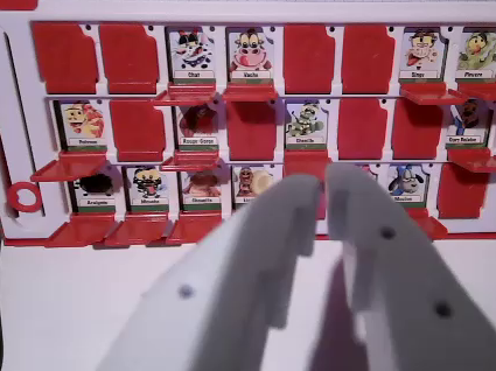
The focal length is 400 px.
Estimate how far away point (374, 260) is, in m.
0.09
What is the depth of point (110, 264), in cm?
25.0
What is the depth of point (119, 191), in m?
0.24
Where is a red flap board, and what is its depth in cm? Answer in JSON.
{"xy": [65, 55], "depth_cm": 20.9}
